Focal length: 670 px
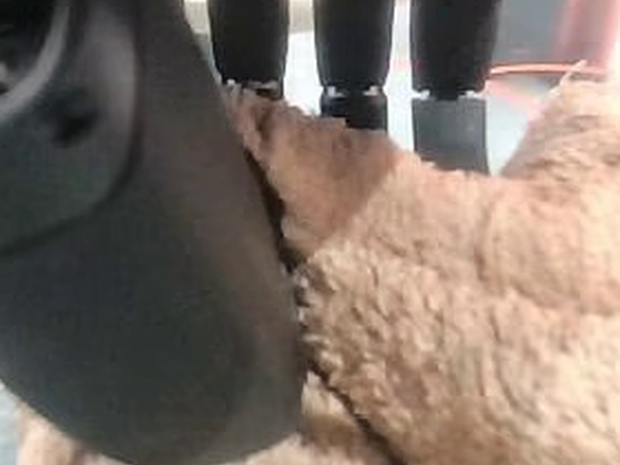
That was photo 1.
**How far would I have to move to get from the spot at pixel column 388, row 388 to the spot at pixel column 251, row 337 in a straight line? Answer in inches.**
0.6 in

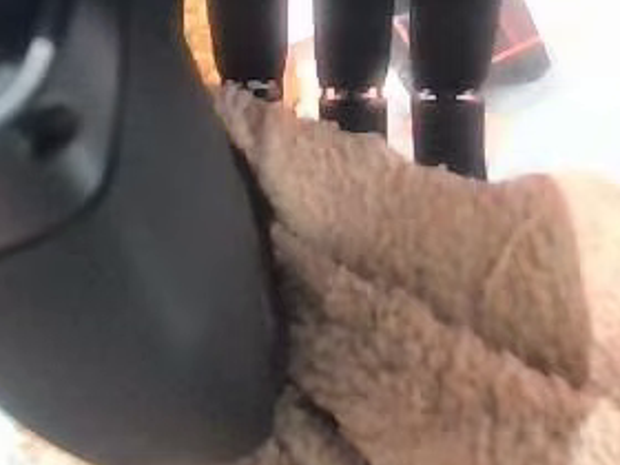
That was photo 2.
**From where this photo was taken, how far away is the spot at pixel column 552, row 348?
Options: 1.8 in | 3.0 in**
3.0 in

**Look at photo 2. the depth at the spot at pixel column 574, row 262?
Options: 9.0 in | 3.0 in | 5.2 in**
3.0 in

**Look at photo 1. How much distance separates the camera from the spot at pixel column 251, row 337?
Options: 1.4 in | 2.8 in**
2.8 in

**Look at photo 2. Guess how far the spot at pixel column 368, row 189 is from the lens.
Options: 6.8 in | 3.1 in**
3.1 in

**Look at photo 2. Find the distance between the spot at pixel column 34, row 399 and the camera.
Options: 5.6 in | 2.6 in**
2.6 in

